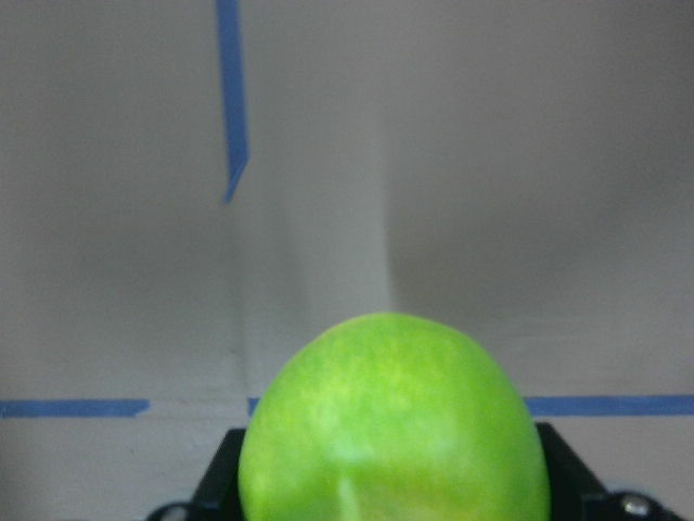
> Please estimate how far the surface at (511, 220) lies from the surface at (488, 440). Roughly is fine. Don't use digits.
four inches
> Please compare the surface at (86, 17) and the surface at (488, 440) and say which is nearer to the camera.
the surface at (488, 440)
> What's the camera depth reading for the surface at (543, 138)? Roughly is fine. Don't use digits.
eight inches
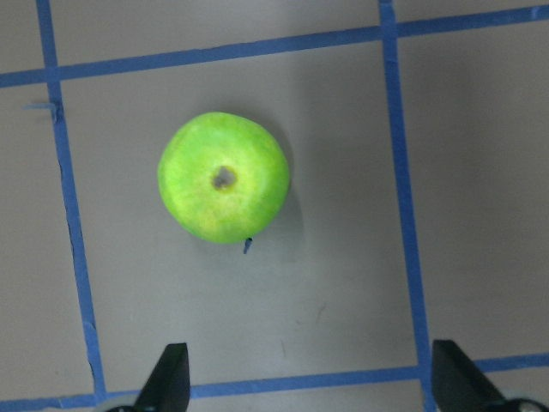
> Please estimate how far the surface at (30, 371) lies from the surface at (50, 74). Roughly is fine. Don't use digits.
nine inches
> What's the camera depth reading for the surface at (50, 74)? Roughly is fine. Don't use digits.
eleven inches
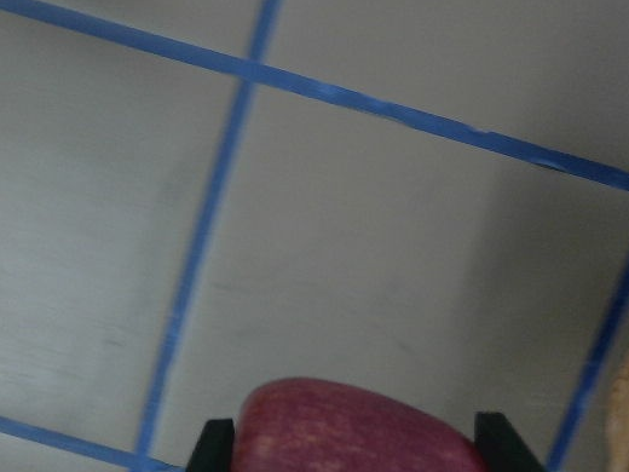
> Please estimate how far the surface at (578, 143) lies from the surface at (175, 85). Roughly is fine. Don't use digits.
nine inches
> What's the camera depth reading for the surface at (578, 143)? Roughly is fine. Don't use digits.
twelve inches
